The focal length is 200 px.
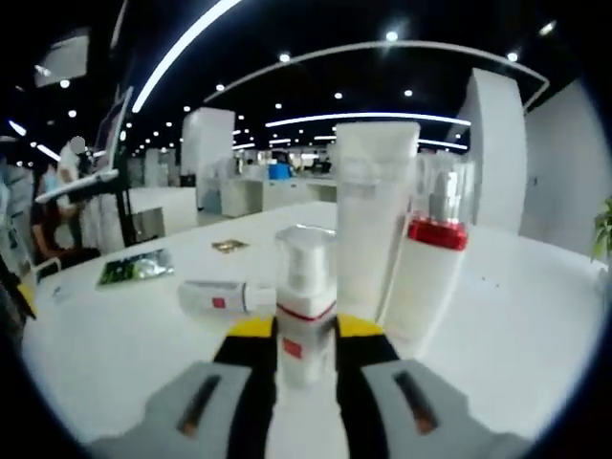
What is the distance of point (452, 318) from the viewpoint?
0.569ft

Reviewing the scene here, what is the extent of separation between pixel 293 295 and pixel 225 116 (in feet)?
16.798

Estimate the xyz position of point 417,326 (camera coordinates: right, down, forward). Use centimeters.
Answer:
(7.0, 6.2, 10.1)

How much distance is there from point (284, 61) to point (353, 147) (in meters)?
3.128

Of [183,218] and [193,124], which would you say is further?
[193,124]

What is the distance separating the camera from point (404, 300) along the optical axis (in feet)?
0.346

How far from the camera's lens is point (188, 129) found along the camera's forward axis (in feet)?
12.198

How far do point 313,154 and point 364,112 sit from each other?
189.0cm

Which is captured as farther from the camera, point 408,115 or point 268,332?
point 408,115

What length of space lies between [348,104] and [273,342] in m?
5.065

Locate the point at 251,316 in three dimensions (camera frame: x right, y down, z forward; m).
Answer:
(-0.061, 0.097, 0.200)

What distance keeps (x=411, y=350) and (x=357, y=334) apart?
0.061 m

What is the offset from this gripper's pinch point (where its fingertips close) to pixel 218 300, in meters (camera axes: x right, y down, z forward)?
(-0.107, 0.024, 0.067)

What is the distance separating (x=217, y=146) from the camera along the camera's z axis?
401.3 cm

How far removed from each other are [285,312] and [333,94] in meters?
4.583

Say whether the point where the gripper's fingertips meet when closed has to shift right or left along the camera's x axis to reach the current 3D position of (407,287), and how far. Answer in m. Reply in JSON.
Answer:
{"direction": "right", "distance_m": 0.048}

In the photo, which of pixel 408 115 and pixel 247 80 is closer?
pixel 247 80

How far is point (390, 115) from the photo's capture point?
394.3 centimetres

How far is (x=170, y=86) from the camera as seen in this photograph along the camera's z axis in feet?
8.098

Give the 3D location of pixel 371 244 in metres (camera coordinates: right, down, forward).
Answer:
(0.041, 0.010, 0.120)

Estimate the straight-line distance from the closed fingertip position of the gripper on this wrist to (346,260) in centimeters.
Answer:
3.8

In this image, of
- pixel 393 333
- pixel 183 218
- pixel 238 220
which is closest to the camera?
pixel 393 333

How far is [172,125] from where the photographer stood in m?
4.165

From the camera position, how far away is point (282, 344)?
0.338ft

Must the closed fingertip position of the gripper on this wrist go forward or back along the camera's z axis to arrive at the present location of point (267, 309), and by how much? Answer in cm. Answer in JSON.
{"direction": "forward", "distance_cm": 8.5}

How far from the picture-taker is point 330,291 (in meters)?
0.097

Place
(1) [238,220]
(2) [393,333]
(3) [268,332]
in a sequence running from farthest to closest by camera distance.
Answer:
(1) [238,220] → (2) [393,333] → (3) [268,332]
